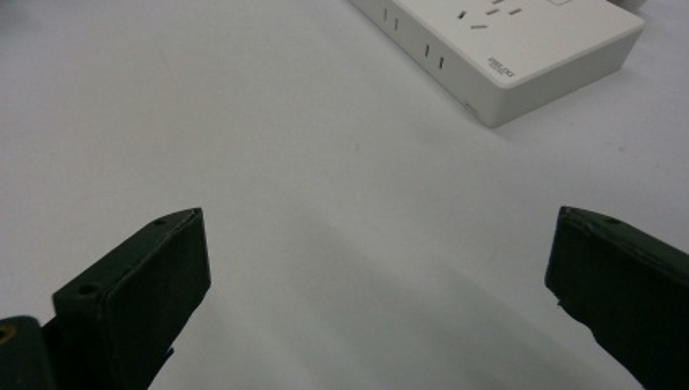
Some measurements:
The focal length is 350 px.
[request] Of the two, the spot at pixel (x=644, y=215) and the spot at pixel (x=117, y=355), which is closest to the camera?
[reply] Looks like the spot at pixel (x=117, y=355).
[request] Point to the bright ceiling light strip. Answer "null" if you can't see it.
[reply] null
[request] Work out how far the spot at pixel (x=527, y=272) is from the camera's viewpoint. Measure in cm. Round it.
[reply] About 13cm.
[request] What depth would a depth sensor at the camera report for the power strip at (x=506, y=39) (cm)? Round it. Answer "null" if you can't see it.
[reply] That's 17cm.
